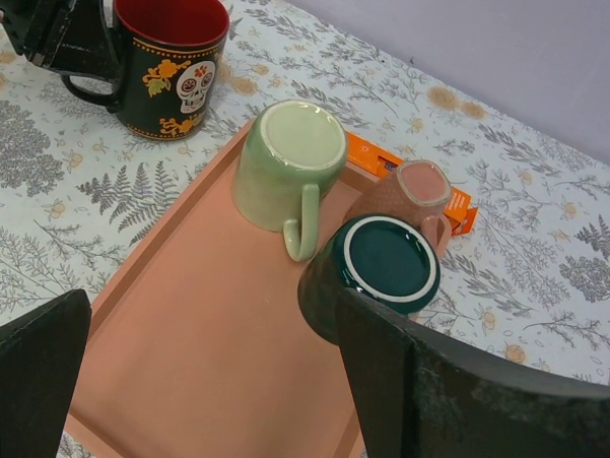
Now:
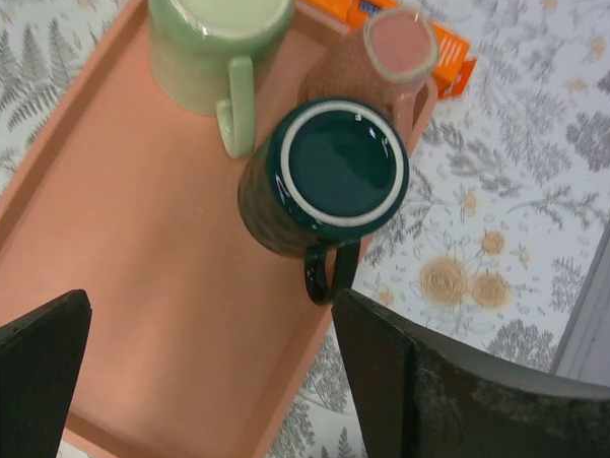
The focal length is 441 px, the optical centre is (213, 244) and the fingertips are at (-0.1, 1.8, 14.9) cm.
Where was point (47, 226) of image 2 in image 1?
[142, 303]
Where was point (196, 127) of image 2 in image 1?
[265, 240]
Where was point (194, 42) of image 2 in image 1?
[278, 170]
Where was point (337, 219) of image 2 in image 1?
[388, 296]
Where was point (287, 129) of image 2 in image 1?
[347, 231]
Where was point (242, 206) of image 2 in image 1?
[302, 300]
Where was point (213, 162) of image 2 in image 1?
[278, 267]
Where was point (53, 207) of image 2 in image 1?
[149, 289]
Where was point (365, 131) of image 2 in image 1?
[404, 237]
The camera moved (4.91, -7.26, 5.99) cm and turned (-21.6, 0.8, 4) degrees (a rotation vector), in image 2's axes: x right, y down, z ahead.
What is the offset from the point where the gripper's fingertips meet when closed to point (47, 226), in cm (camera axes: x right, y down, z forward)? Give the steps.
In image 1: (142, 303)
Lens distortion: small
Corrected for the turn = (142, 303) rotated by (21.6, -0.8, -4) degrees = (133, 140)
Disparity in x = 133 - 47 = 86 px
Pixels from centre = 133 - 213 = -80 px
Depth = (focal length * move right - pixels from centre * move ahead) / disparity = (441 * 4.91 - (-80) * 5.99) / 86 = (2165.31 - (-479.2)) / 86 = 2644.51 / 86 = 30.8 cm
Right of the camera = (x - centre x) * depth / focal length = (47 - 213) * 30.8 / 441 = -11.6 cm
Down from the camera = (y - centre y) * depth / focal length = (226 - 244) * 30.8 / 441 = -1.3 cm
Offset = (right, down, depth) - fingertips = (-11.6, -1.3, 30.8) - (-0.1, 1.8, 14.9) = (-11.5, -3.1, 15.9) cm
Between the fingers? no
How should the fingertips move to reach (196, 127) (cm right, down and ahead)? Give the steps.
In image 1: (265, 240)
Lens distortion: small
Corrected for the turn = (265, 240) rotated by (21.6, -0.8, -4) degrees = (256, 61)
Disparity in y = 61 - 127 = -66 px
Pixels from centre = 61 - 244 = -183 px
Depth = (focal length * move down - pixels from centre * move ahead) / disparity = (441 * (-7.26) - (-183) * 5.99) / (-66) = (-3201.66 - (-1096.17)) / (-66) = -2105.49 / (-66) = 31.9 cm
Right of the camera = (x - centre x) * depth / focal length = (196 - 213) * 31.9 / 441 = -1.2 cm
Down from the camera = (y - centre y) * depth / focal length = (127 - 244) * 31.9 / 441 = -8.5 cm
Offset = (right, down, depth) - fingertips = (-1.2, -8.5, 31.9) - (-0.1, 1.8, 14.9) = (-1.1, -10.3, 17.0) cm
Between the fingers? no
